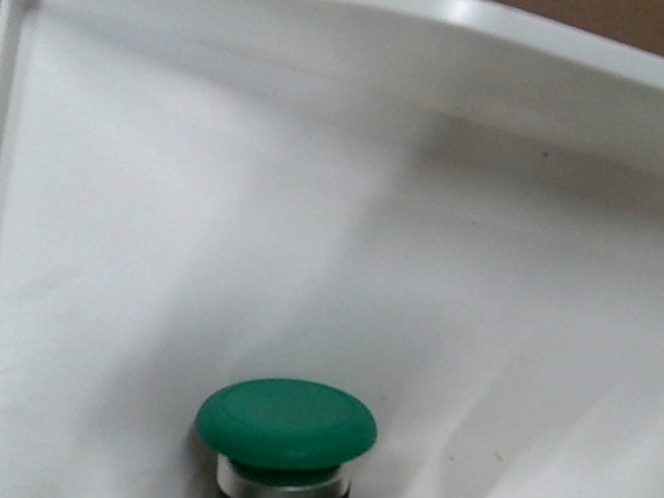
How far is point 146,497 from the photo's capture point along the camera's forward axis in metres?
0.149

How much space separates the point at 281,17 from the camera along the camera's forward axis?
4.43 inches

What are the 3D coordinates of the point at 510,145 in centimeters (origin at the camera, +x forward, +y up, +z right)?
(15.4, 2.5, 4.3)

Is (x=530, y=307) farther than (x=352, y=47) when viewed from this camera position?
Yes

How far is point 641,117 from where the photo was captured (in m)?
0.121

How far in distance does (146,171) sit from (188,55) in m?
0.026

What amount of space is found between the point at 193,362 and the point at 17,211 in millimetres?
49

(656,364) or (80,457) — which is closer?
(80,457)

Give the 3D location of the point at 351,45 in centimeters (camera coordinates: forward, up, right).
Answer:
(11.9, 3.6, 0.4)

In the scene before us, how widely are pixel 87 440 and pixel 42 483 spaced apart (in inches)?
0.57

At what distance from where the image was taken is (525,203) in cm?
15.7

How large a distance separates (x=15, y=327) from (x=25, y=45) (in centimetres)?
5.9

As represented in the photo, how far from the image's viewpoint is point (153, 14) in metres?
0.130

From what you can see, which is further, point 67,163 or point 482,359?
point 482,359

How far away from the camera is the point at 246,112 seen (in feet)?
0.473

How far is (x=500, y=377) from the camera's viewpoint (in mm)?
160

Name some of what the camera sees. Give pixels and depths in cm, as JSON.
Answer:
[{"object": "green-capped button", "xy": [284, 422], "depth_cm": 12.8}]

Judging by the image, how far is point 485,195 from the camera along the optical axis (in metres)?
0.155
